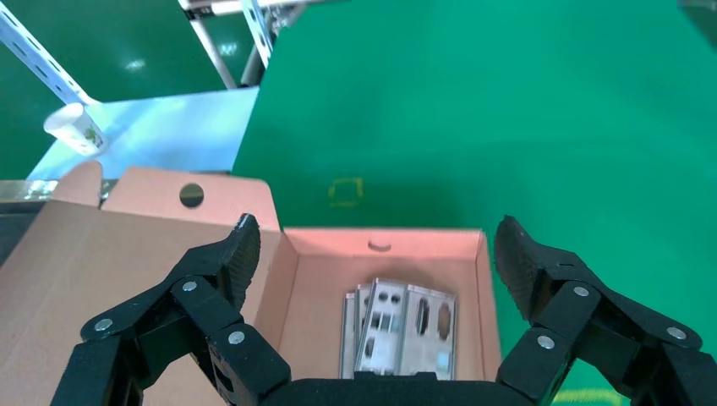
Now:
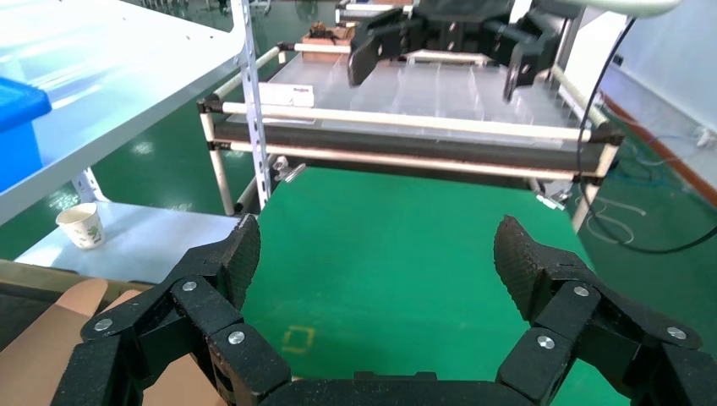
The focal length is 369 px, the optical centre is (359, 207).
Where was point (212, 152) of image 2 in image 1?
[194, 23]
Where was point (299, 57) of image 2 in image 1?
out of view
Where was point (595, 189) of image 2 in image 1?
out of view
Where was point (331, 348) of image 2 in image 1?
[386, 195]
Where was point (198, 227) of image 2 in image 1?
[202, 109]
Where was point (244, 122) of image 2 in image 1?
out of view
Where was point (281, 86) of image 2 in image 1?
out of view
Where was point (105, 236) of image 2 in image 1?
[107, 139]
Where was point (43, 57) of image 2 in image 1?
out of view
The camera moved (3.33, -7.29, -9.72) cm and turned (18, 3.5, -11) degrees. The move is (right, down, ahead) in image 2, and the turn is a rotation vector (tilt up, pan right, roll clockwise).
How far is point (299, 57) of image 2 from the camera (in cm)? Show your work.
Same point in image 1: out of view, so can't triangulate
Depth ≈ 146.9 cm
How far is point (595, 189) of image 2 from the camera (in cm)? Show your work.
Same point in image 1: out of view, so can't triangulate
Depth ≈ 92.4 cm
